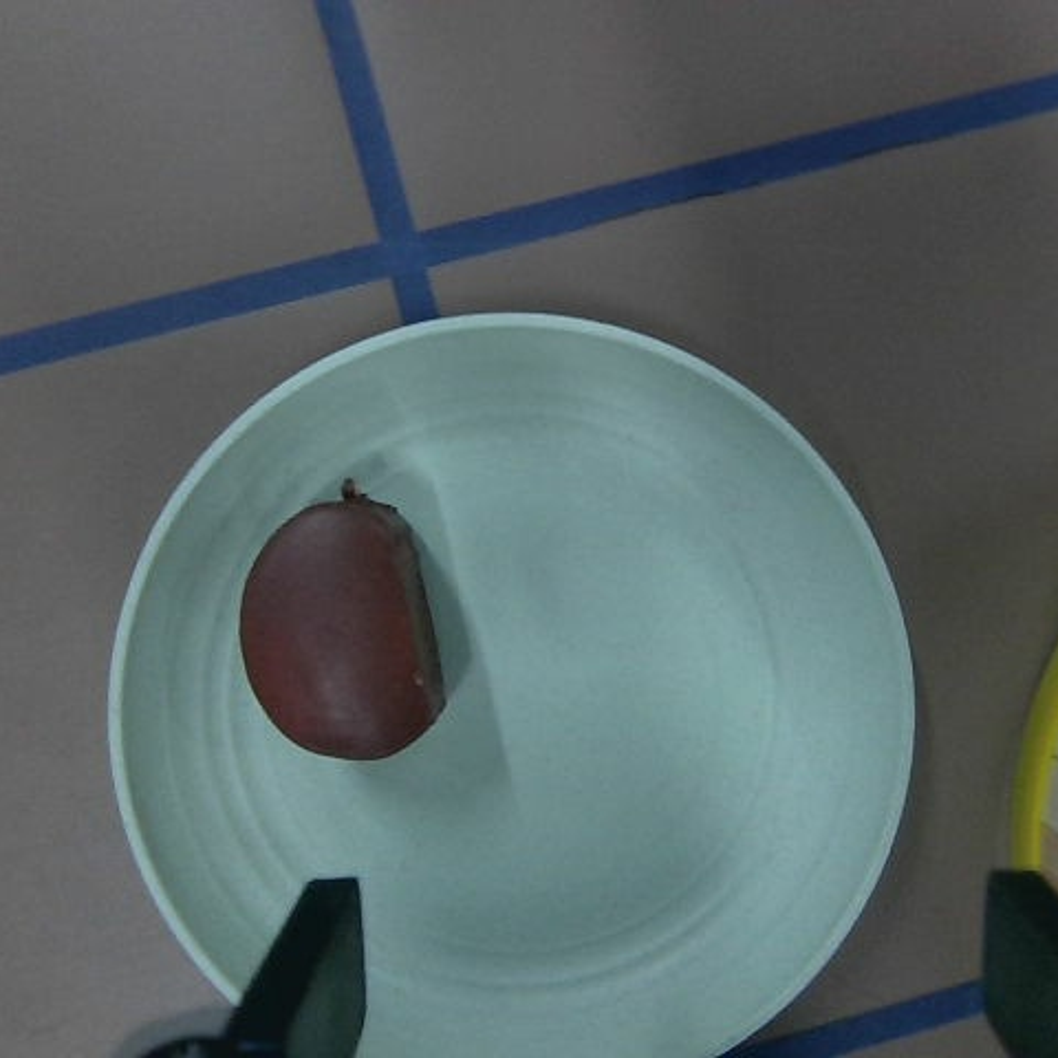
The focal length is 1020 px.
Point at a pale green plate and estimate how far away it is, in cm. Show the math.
Pixel: (715, 662)
Edge pixels: (109, 685), (913, 685)
Span in pixels = 913 - 109 = 804 px
True span ≈ 19.7 cm
Depth = focal length × true span / span in pixels = 1020 × 19.7 / 804 = 25.0 cm
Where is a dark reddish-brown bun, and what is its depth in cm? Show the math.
Pixel: (340, 655)
Edge pixels: (309, 507), (364, 759)
Span in pixels = √((364 - 309)² + (759 - 507)²) = 258 px
True span ≈ 6.0 cm
Depth = focal length × true span / span in pixels = 1020 × 6.0 / 258 = 23.7 cm
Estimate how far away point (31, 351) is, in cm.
26.8
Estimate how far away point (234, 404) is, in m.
0.271
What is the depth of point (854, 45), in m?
0.278
